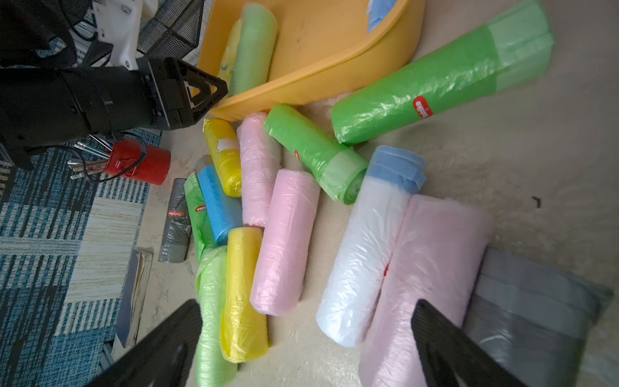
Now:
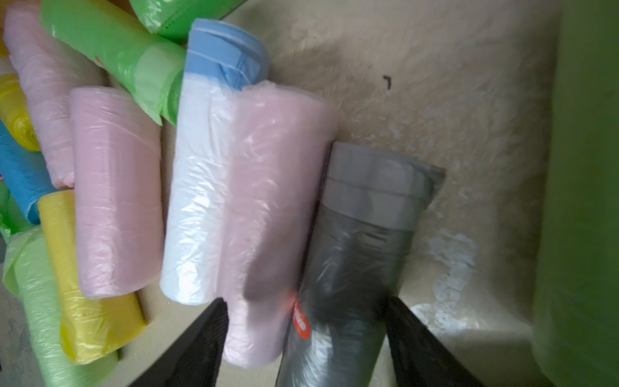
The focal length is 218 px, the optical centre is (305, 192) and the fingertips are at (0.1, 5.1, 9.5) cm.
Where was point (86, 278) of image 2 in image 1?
[259, 295]
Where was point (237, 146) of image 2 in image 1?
[408, 233]
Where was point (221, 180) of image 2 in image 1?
[385, 252]
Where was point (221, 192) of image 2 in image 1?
[383, 261]
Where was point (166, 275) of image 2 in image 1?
[328, 314]
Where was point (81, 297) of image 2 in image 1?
[242, 307]
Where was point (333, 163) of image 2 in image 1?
[496, 264]
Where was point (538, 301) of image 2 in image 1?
out of view
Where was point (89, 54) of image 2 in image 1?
[290, 148]
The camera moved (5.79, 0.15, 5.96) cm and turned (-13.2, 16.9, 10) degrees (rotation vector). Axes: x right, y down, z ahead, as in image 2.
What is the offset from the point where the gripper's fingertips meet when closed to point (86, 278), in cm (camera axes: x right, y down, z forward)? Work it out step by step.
Same point in image 1: (259, 295)
Lens distortion: small
Corrected for the turn = (259, 295) rotated by (13.2, -16.9, -10) degrees = (208, 257)
Shift in x = 208 - 86 = 122 px
Pixels from centre = 208 - 305 = -97 px
Depth = (focal length · move right - pixels from centre · move ahead) / shift = (218 · 5.79 - (-97) · 5.96) / 122 = (1262.22 - (-578.12)) / 122 = 1840.34 / 122 = 15.1 cm
Right of the camera ≈ -15.3 cm
Down from the camera ≈ 5.6 cm
From the fingertips = (right, down, depth) - fingertips = (-15.3, 5.6, 15.1) - (0.1, 5.1, 9.5) = (-15.4, 0.5, 5.6) cm
If I closed now, would that point be between the fingertips? no
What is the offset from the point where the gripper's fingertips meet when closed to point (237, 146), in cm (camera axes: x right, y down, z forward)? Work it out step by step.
Same point in image 1: (408, 233)
Lens distortion: small
Corrected for the turn = (408, 233) rotated by (13.2, -16.9, -10) degrees = (337, 169)
Shift in x = 337 - 237 = 100 px
Pixels from centre = 337 - 305 = 32 px
Depth = (focal length · move right - pixels from centre · move ahead) / shift = (218 · 5.79 - 32 · 5.96) / 100 = (1262.22 - 190.72) / 100 = 1071.5 / 100 = 10.7 cm
Right of the camera ≈ -3.4 cm
Down from the camera ≈ -2.1 cm
From the fingertips = (right, down, depth) - fingertips = (-3.4, -2.1, 10.7) - (0.1, 5.1, 9.5) = (-3.5, -7.2, 1.2) cm
If I closed now, would that point be between the fingertips? no
